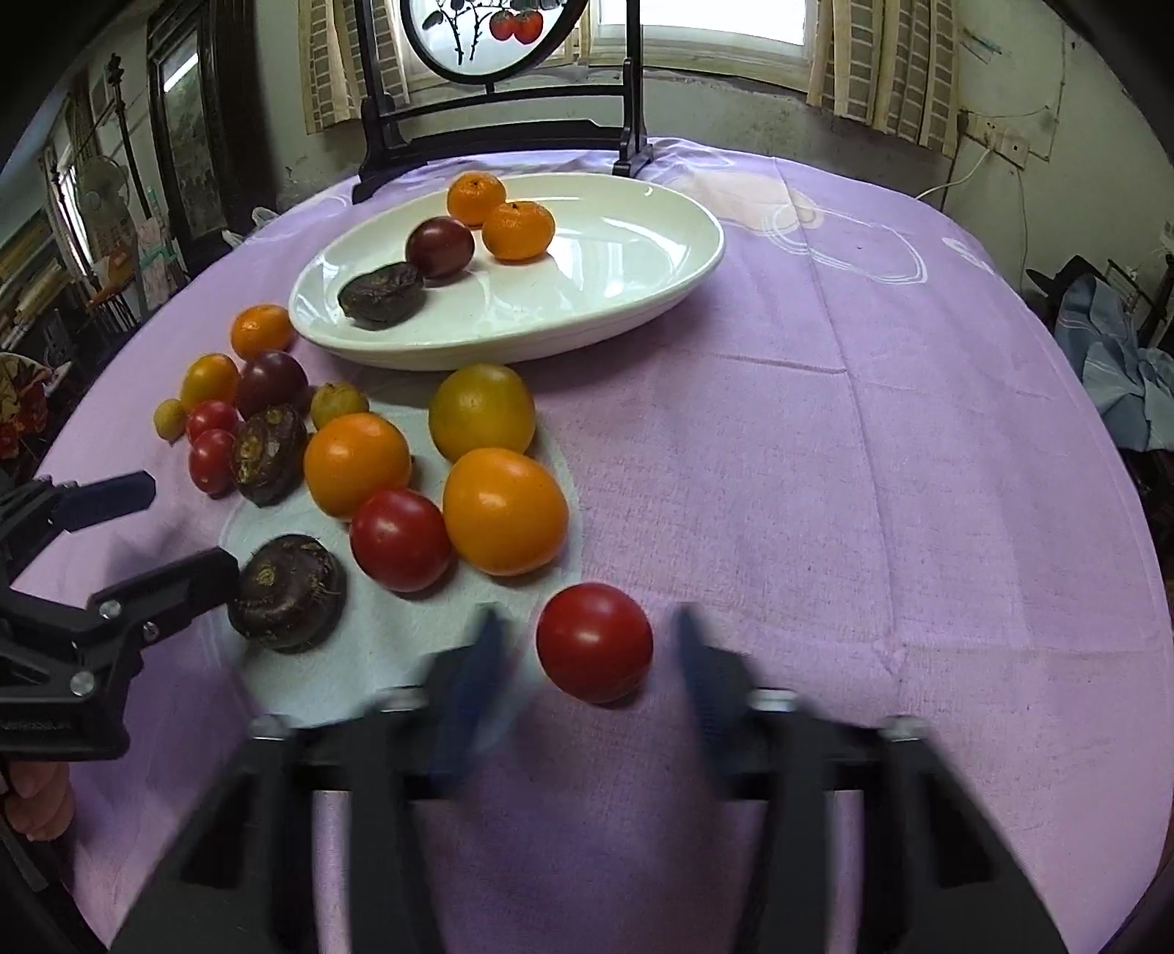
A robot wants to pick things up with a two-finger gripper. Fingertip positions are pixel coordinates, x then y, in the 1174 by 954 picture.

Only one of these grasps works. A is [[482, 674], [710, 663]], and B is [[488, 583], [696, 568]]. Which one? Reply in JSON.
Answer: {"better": "A", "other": "slips"}

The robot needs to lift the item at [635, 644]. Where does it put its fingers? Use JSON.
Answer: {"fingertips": [[501, 660], [688, 644]]}

